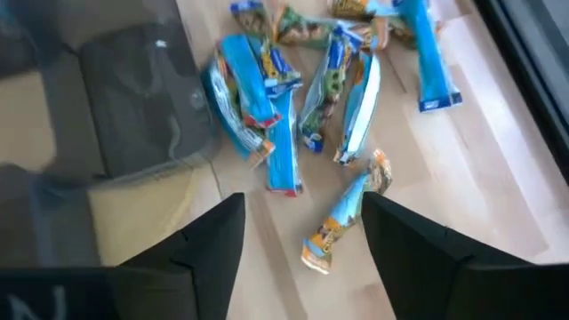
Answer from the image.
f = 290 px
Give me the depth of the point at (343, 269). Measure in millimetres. approx. 291 millimetres
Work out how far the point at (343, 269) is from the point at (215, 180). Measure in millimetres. approx. 159 millimetres
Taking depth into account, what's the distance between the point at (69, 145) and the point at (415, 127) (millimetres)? approx. 358 millimetres
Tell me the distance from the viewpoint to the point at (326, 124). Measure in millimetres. approx. 296 millimetres
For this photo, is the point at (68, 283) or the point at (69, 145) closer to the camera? the point at (68, 283)
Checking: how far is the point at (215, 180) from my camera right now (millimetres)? approx. 303 millimetres
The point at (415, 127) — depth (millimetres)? approx. 320 millimetres
